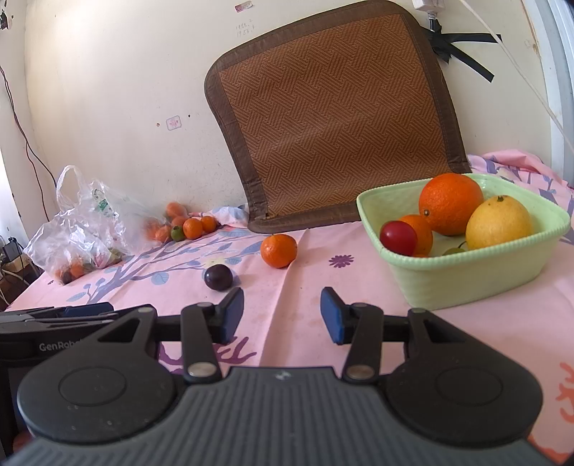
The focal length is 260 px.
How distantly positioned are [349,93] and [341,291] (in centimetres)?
30.7

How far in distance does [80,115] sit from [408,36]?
741 millimetres

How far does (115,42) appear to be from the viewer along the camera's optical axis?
40.4 centimetres

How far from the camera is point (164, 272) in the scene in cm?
34.1

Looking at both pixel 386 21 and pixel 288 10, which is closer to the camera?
pixel 386 21

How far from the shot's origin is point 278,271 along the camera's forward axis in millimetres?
274

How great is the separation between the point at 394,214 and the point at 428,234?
8.1cm

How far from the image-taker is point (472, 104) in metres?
0.33

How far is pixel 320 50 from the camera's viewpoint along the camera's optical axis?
1.125ft

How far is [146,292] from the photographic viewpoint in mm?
297

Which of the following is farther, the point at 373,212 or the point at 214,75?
the point at 214,75

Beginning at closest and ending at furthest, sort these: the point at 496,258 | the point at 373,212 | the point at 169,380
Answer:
the point at 169,380 < the point at 496,258 < the point at 373,212

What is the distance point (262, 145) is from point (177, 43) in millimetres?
276

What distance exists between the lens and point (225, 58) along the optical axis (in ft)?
1.26

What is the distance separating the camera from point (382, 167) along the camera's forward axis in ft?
1.32

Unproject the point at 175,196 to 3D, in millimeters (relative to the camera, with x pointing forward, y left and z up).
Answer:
(537, 223, 70)

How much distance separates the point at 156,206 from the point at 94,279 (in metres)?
0.23

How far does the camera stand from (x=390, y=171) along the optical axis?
0.40 metres

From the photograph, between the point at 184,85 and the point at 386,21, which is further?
the point at 184,85

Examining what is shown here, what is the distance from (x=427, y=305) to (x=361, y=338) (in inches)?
4.74

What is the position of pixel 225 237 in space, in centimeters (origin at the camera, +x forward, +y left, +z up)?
(42.3, 8.7, -1.2)

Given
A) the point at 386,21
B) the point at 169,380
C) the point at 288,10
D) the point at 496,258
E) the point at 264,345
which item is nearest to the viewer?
the point at 169,380

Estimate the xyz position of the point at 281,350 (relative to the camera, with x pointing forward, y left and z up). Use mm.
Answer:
(172, -1, -83)
